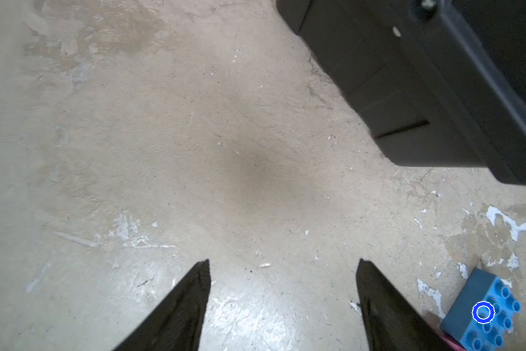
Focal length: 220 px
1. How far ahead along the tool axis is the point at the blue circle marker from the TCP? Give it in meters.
0.046 m.
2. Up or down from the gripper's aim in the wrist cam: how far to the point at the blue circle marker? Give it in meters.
0.110 m down.
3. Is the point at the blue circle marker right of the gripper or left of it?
Right.
